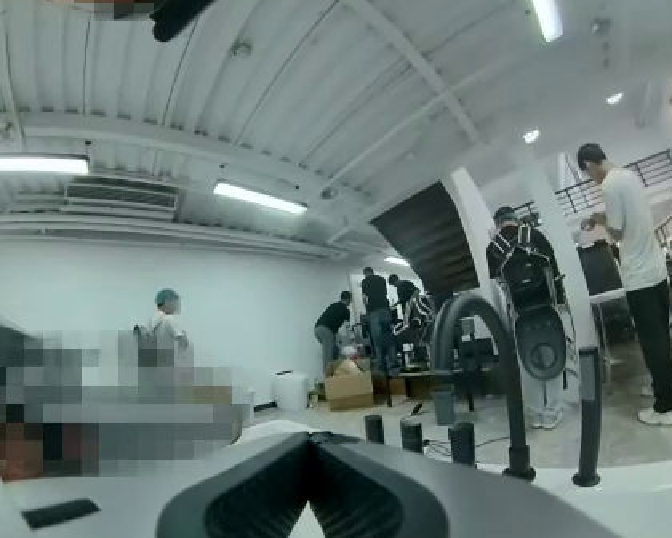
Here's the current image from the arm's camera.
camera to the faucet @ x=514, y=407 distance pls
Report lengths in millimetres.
I'd say 282 mm.
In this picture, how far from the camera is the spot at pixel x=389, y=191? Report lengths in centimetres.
Close to 336.3 cm.
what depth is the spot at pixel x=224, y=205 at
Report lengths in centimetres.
Close to 311.3 cm.
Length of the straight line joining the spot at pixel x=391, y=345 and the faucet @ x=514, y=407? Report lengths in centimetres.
Somewhere around 236.4 cm.
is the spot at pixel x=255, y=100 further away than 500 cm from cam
no
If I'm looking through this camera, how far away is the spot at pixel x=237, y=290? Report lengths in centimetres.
I'd say 340.3 cm.
